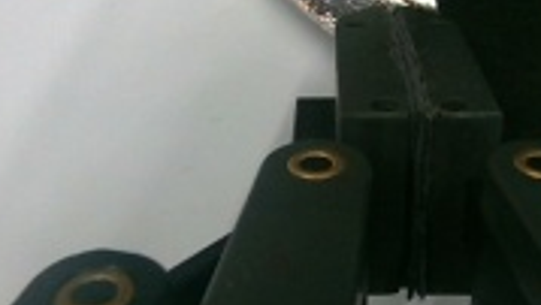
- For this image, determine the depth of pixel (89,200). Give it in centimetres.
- about 11.8 centimetres
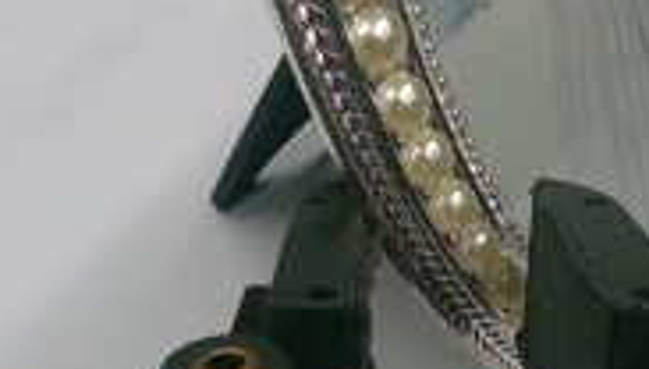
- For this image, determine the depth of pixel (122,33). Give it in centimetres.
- about 27.9 centimetres
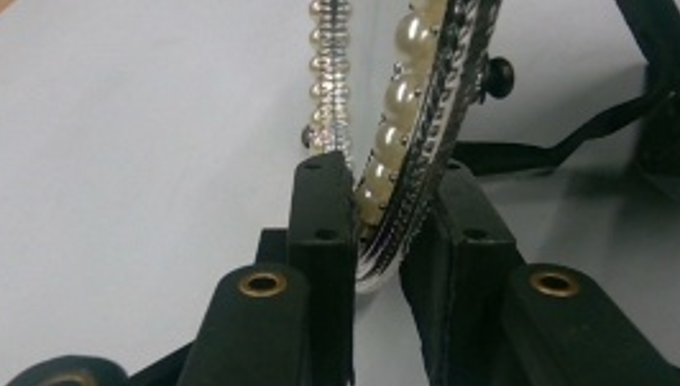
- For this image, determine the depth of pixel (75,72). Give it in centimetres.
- about 26.4 centimetres
